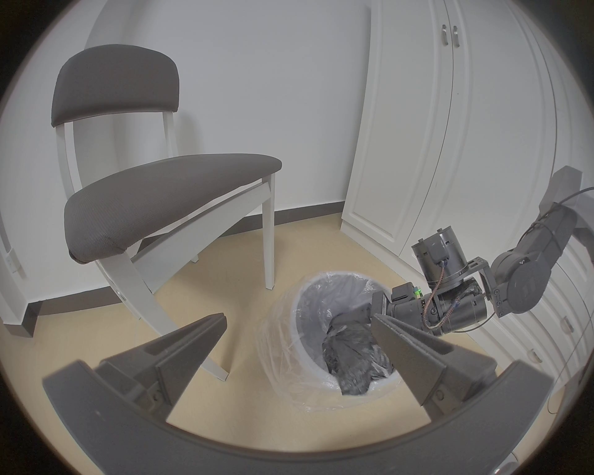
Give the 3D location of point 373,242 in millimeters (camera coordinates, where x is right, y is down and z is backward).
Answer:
(396, 25, -776)

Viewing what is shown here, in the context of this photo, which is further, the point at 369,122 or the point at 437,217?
the point at 369,122

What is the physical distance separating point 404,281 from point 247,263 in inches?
28.72

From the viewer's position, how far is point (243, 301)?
1.684ft

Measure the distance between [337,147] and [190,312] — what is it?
3.617ft

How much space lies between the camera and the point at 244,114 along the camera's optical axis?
0.557 metres

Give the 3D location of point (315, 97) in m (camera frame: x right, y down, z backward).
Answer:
(0.092, -0.717, -0.650)

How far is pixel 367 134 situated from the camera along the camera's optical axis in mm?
630

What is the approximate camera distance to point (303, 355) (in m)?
0.195

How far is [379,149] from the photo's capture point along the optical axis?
60.8 cm

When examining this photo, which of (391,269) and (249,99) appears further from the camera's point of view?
(391,269)

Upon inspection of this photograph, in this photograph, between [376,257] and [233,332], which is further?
[376,257]

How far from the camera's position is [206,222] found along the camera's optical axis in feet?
0.594

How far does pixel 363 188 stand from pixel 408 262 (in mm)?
411

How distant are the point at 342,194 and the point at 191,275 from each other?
3.468ft

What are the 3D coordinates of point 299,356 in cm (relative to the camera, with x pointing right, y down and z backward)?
(0.3, 16.8, -19.6)

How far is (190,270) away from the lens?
1.935 feet

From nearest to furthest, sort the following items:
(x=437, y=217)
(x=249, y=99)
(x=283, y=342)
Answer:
(x=283, y=342) < (x=437, y=217) < (x=249, y=99)

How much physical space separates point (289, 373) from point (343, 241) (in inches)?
30.03

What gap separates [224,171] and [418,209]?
67.0cm

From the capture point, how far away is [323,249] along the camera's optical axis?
31.83 inches

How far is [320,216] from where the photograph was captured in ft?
3.664

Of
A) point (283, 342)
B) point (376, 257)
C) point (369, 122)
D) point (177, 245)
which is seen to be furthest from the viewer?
point (376, 257)
